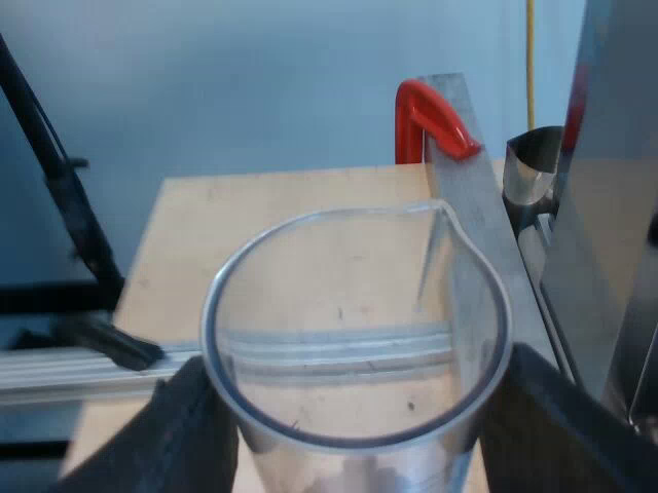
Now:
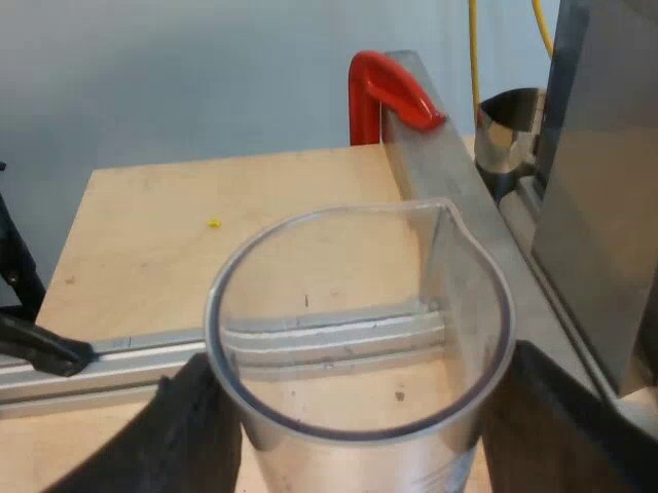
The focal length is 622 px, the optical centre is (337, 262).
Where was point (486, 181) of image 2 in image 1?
[510, 213]
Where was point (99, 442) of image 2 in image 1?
hidden
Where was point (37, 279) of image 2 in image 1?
[114, 264]
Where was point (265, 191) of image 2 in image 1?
[314, 206]
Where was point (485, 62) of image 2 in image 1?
[542, 66]
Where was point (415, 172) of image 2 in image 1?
[446, 200]
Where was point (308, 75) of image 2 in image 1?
[367, 76]
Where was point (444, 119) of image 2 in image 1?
[479, 149]
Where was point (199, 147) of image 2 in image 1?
[262, 142]
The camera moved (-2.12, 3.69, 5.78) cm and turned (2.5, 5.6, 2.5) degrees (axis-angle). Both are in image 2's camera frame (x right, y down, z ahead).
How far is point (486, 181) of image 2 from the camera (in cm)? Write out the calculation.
In image 1: (510, 213)
Lens distortion: small
With the camera's turn undone = (510, 213) rotated by (-2.5, -5.6, -2.5) degrees = (444, 235)
Parallax in y = 235 − 181 = 54 px
Pixels from centre = 235 − 262 = -27 px
Depth = (focal length × move down − pixels from centre × move ahead) ÷ parallax = (622 × 3.69 − (-27) × 5.78) ÷ 54 = (2295.18 − (-156.06)) ÷ 54 = 2451.24 ÷ 54 = 45.4 cm
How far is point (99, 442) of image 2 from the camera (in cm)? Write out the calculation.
In image 1: hidden, so can't triangulate
Estimated depth ≈ 35.8 cm
